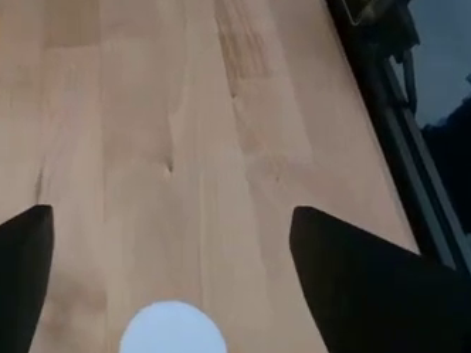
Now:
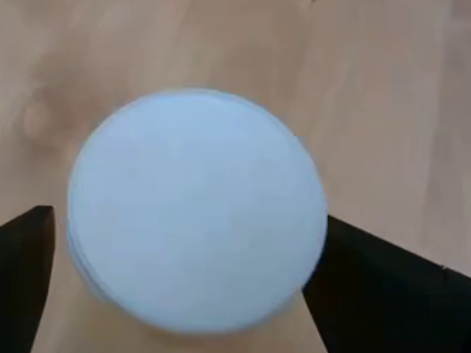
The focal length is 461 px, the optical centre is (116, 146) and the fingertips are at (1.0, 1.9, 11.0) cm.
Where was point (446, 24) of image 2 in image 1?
[242, 161]
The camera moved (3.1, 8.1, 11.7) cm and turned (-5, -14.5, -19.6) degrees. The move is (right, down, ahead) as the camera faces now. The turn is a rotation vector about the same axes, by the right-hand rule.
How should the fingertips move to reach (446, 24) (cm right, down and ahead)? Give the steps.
Same point in image 1: (242, 161)
Lens distortion: small
Without the rotation = (242, 161) rotated by (5, 14.5, 19.6) degrees = (370, 188)
Shift in y = 188 - 24 = 164 px
Pixels from centre = 188 - 146 = 42 px
Depth = (focal length * move down - pixels from centre * move ahead) / shift = (461 * 8.1 - 42 * 11.7) / 164 = (3734.1 - 491.4) / 164 = 3242.7 / 164 = 19.8 cm
Right of the camera ≈ 14.4 cm
Down from the camera ≈ -5.3 cm
From the fingertips = (right, down, depth) - fingertips = (14.4, -5.3, 19.8) - (1.0, 1.9, 11.0) = (13.4, -7.2, 8.8) cm
Is that point where the fingertips would close? no
